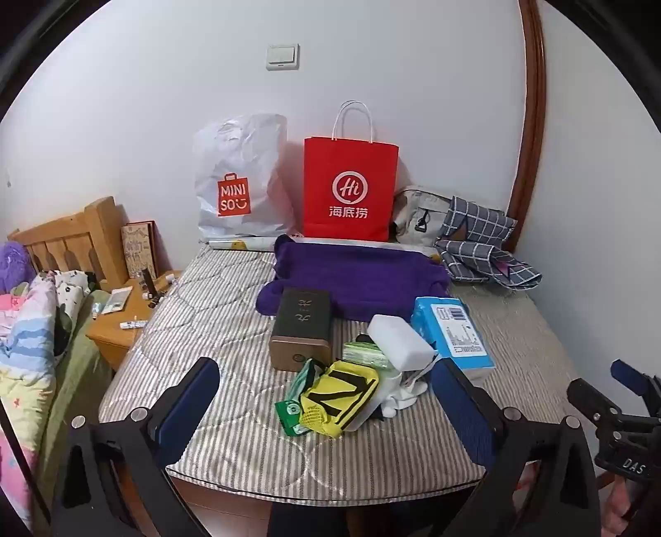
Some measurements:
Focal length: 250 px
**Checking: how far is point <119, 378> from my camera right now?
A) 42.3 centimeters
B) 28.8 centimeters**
B) 28.8 centimeters

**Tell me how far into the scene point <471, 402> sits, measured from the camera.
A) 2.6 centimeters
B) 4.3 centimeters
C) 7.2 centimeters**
C) 7.2 centimeters

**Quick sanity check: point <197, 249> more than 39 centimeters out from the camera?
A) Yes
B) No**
A) Yes

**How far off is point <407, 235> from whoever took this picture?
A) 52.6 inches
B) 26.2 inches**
B) 26.2 inches

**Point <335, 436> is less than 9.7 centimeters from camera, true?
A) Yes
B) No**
B) No

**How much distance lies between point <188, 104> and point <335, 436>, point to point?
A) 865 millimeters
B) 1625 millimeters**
A) 865 millimeters

